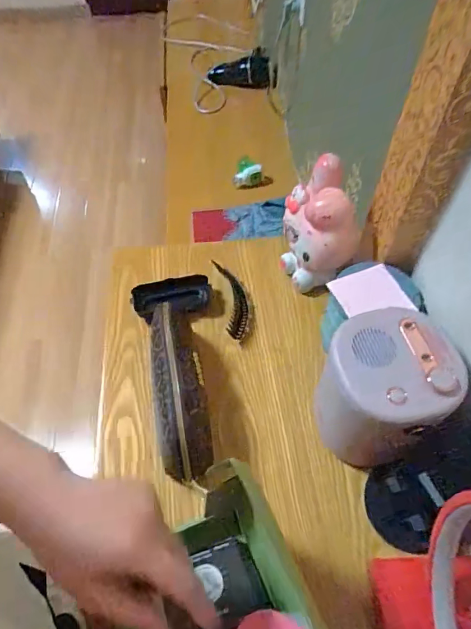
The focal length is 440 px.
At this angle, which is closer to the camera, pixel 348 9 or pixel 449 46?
pixel 449 46

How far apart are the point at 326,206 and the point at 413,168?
106 millimetres

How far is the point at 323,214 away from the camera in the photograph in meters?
0.530

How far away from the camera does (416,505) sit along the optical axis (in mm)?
457

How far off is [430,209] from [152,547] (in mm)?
418

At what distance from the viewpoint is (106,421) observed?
56.5 centimetres

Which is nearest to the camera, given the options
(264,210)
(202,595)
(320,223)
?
(202,595)

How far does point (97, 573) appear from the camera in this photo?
264mm

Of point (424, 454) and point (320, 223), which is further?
point (320, 223)

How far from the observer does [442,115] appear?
0.389 meters

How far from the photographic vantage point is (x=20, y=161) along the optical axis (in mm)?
2213

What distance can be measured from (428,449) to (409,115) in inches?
13.75

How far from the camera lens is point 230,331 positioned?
1.967 feet

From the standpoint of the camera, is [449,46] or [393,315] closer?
[449,46]

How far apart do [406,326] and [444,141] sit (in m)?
0.174

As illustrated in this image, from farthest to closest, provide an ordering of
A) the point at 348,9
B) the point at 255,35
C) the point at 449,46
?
1. the point at 255,35
2. the point at 348,9
3. the point at 449,46

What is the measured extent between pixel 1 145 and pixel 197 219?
5.375 ft

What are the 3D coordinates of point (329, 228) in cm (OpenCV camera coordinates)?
(11.6, -10.6, 54.2)

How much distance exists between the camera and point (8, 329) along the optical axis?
5.403 feet

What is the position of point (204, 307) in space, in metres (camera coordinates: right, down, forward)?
(-0.044, -0.011, 0.639)

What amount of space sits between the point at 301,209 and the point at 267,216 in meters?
0.360

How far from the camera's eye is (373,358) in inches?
16.34

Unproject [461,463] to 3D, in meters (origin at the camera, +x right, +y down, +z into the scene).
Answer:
(0.232, 0.153, 0.451)
